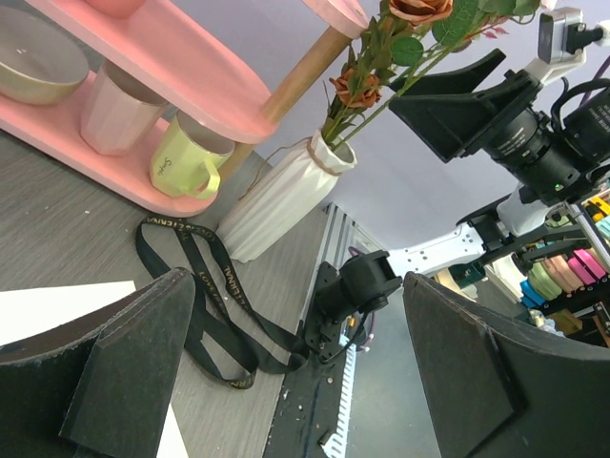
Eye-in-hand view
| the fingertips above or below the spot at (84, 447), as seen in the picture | above |
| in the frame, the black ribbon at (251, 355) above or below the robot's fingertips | below |
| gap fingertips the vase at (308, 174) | 0.337 m |
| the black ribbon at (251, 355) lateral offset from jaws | left: 0.069 m |
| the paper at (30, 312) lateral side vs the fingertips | left |
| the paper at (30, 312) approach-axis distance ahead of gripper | 0.091 m |
